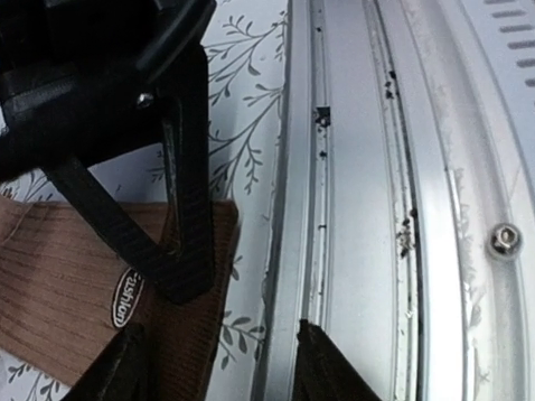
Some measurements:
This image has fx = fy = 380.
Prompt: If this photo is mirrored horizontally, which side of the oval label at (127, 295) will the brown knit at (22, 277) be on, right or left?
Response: right

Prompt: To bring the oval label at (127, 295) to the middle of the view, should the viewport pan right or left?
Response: left

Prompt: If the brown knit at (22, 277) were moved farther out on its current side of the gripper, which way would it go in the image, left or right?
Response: left

